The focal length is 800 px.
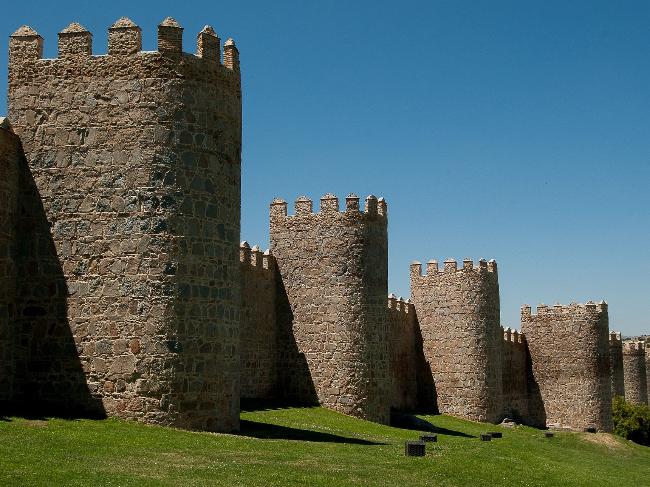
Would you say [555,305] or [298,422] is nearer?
[298,422]

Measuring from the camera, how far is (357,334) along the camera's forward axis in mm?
25375

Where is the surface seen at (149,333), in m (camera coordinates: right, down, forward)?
(-3.22, 1.64, 14.56)

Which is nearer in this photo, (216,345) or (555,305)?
(216,345)

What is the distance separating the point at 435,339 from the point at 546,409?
372 inches

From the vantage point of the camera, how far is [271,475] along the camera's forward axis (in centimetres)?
1145

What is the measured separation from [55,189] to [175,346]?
3.86 meters

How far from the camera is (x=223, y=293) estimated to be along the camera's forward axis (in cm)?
1570

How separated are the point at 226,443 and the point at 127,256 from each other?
3928 millimetres

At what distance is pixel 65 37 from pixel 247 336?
11304mm

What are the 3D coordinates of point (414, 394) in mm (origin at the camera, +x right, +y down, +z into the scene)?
(3790, 6402, 33750)

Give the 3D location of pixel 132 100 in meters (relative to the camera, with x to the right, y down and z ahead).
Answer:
(-3.69, -2.73, 15.21)

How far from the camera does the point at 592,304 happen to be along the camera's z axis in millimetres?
39500

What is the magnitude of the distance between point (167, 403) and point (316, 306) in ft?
38.4

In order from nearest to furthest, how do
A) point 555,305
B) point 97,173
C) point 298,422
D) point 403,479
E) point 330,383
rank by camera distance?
point 403,479, point 97,173, point 298,422, point 330,383, point 555,305

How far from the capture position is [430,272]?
34.6 meters

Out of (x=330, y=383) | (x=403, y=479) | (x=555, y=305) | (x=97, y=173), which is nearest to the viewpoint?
(x=403, y=479)

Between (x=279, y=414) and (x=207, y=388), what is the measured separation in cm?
703

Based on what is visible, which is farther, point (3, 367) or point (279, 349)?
point (279, 349)

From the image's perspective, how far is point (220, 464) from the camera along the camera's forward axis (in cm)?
1178

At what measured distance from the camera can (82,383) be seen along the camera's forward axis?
14.7 meters

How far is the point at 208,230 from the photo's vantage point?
15.5m

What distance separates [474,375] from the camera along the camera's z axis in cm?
3312
